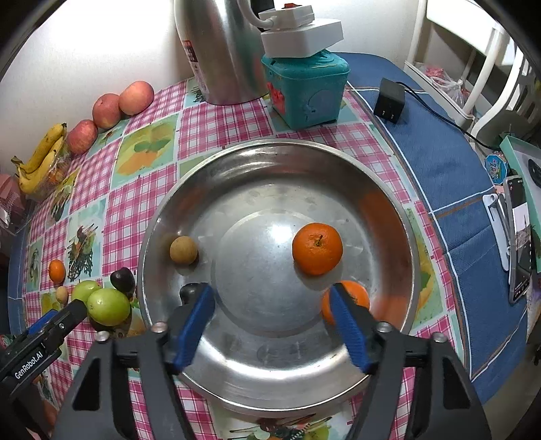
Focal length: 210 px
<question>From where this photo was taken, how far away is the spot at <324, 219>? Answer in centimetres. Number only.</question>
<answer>18.6</answer>
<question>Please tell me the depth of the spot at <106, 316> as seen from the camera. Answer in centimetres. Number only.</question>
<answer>13.7</answer>
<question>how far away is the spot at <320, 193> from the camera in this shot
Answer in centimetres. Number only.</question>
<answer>19.2</answer>
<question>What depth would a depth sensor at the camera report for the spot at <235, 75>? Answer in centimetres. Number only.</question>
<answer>21.8</answer>
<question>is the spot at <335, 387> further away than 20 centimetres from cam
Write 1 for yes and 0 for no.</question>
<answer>0</answer>
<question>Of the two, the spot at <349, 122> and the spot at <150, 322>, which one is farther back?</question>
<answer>spot at <349, 122></answer>
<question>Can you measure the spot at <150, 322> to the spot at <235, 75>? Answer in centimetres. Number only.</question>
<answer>29.9</answer>
